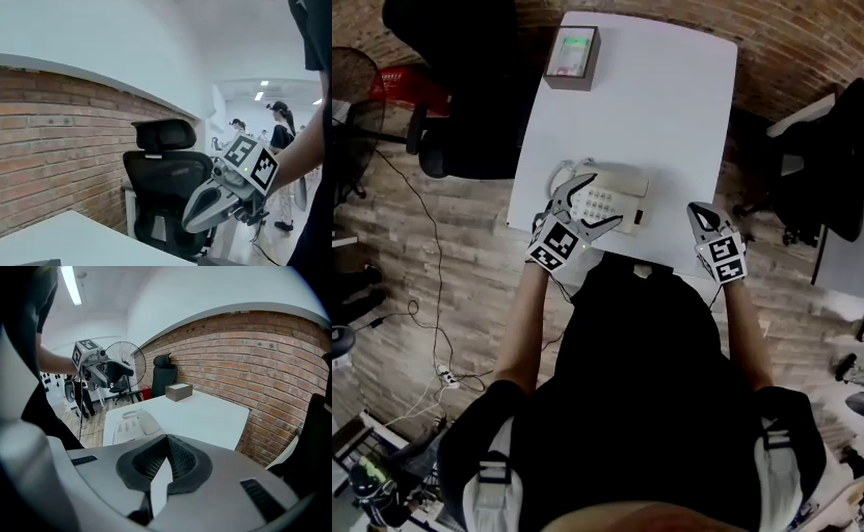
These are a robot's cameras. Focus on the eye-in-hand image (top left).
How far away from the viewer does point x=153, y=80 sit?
133.1 cm or so.

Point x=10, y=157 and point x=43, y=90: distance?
It comes to 34.9 cm.

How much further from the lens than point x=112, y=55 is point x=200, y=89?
By about 196.4 cm.

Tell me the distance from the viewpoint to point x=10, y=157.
Somewhere near 43.5 cm.

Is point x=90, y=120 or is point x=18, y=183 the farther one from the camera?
Point x=90, y=120.

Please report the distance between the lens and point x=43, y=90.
Its depth is about 61.7 cm.

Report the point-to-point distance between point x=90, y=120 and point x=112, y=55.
That's roughly 40.9 cm.

